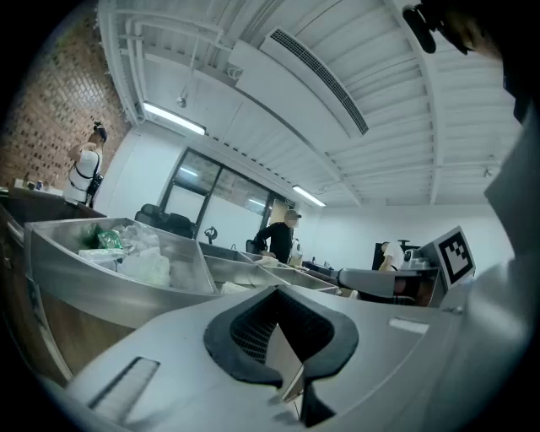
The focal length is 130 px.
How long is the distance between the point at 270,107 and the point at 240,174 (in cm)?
218.9

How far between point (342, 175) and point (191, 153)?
3395 mm

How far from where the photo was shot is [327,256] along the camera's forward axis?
346.8 cm

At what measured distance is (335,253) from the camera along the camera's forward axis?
331.4 cm

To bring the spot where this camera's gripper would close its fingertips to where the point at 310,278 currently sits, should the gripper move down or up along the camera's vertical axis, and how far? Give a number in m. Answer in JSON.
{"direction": "down", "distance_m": 0.209}

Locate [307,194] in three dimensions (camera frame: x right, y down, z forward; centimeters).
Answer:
(82.7, -50.9, 287.7)

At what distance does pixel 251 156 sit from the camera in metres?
2.803

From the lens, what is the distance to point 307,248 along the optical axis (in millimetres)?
4163

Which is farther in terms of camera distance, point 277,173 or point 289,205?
point 289,205

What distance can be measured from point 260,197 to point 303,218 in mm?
1587

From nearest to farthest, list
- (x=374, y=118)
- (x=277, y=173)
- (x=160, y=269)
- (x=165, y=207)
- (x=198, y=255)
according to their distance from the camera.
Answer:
(x=160, y=269) < (x=198, y=255) < (x=374, y=118) < (x=165, y=207) < (x=277, y=173)

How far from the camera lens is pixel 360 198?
9.815 ft

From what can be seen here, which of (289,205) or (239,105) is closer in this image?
(239,105)

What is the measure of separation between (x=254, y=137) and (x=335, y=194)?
8.367 feet

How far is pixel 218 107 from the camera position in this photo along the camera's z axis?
5.240 ft

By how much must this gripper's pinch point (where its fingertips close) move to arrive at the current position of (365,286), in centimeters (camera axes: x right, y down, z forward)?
(10.7, 3.3, 1.4)

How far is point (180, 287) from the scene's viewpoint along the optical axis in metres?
0.251

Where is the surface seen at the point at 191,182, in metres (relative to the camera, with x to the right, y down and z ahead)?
(-1.843, -0.771, 2.581)

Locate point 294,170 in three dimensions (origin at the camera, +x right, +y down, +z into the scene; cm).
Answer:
(52.2, -107.7, 289.1)

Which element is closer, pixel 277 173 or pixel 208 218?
pixel 208 218

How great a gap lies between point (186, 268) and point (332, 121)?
173.5cm

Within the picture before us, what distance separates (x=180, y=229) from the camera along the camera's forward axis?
4.622 feet

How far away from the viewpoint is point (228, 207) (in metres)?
3.054

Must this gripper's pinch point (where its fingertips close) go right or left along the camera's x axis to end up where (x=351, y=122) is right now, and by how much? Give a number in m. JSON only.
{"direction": "right", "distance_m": 0.861}

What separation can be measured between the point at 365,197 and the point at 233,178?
3528 mm

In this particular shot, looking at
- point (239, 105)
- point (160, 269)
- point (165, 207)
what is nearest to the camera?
point (160, 269)

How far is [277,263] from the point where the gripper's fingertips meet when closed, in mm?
518
